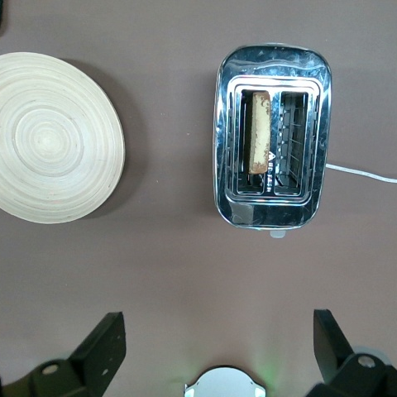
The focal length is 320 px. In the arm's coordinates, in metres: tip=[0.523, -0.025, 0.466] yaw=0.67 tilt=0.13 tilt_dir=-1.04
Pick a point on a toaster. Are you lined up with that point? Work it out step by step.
Toaster: pixel (272, 137)
Spot straight below the gripper: (234, 190)
Error right in the image ≈ 0.051 m
Error up in the image ≈ 0.074 m
Image right, in the arm's axes = (cos(yaw), sin(yaw)) = (cos(0.67), sin(0.67)) = (0.784, 0.621)
Image up, in the arm's axes = (-sin(yaw), cos(yaw)) = (-0.621, 0.784)
Move = error right · image right + error up · image up = 0.051 · (0.784, 0.621) + 0.074 · (-0.621, 0.784) = (-0.006, 0.090) m
New position = tip + move = (0.523, -0.025) + (-0.006, 0.090) = (0.517, 0.065) m
Distance to move = √((-0.006)² + 0.090²) = 0.090 m
Lined up (within 0.02 m)? 0.090 ≥ 0.02, so no
